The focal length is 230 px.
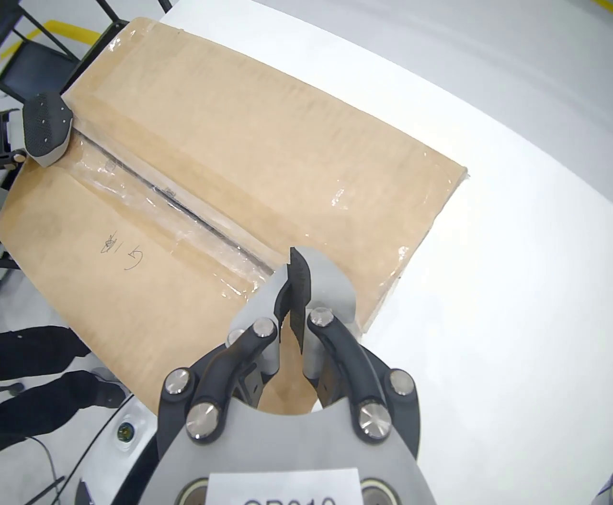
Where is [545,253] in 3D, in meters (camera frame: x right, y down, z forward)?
(0.312, -0.002, 0.275)

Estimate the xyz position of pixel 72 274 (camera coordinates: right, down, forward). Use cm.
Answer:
(-16.3, 1.4, 15.9)

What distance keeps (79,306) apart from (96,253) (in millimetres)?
38

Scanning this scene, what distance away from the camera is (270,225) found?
0.488 feet

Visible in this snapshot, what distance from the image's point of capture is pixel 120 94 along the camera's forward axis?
18.0 centimetres

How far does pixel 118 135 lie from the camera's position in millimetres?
173

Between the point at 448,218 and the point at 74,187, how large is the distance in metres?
0.391

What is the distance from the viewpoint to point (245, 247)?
15.0 centimetres

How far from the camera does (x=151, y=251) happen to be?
6.33 inches

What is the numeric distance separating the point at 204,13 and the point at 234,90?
16.75 inches

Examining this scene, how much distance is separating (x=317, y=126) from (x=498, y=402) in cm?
36.0

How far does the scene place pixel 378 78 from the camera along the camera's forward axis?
1.100 feet

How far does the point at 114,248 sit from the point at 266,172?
12.3cm

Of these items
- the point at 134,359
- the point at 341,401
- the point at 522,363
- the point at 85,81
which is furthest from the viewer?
the point at 522,363

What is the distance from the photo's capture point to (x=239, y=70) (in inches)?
6.73

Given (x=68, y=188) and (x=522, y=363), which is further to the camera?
(x=522, y=363)

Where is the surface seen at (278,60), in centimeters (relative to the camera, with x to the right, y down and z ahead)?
(-3.7, -31.8, 36.1)

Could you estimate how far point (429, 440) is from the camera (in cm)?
26.4

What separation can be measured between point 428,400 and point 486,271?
0.173 m

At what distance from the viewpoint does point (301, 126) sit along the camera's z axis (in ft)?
0.516

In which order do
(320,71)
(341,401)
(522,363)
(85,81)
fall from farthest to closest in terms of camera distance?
(320,71) → (522,363) → (85,81) → (341,401)

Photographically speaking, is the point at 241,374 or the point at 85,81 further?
the point at 85,81

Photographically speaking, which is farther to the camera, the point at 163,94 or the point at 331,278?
the point at 163,94
